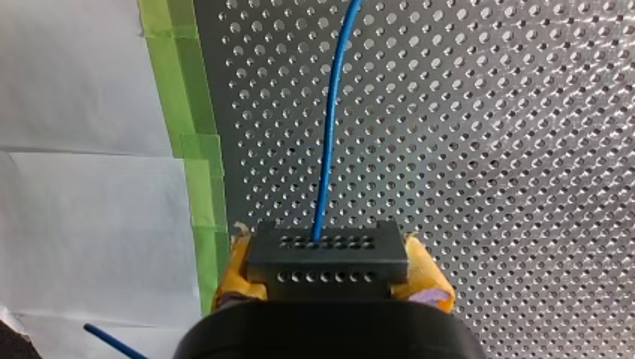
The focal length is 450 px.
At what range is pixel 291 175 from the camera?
468 millimetres

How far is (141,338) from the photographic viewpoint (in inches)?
23.40

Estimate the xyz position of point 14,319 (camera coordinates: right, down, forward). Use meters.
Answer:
(-0.425, 0.177, 0.628)

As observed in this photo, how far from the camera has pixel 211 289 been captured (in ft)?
1.775

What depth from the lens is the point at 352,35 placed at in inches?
15.88

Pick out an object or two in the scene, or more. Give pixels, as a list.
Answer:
- black connector (327,278)
- cable (330,142)

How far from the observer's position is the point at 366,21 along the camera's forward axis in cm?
39.8

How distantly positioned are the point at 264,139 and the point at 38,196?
27.6 centimetres

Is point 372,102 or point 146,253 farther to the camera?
point 146,253

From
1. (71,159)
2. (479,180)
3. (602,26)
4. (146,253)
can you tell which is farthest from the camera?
(146,253)

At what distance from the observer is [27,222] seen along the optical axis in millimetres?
534

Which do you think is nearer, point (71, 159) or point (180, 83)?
point (180, 83)

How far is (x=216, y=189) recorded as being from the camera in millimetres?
482

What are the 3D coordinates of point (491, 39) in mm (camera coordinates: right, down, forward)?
(151, -134, 397)

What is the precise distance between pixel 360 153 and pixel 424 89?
0.285ft

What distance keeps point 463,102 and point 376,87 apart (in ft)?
0.270

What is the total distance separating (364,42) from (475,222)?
0.219 m

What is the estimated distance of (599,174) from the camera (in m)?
0.443
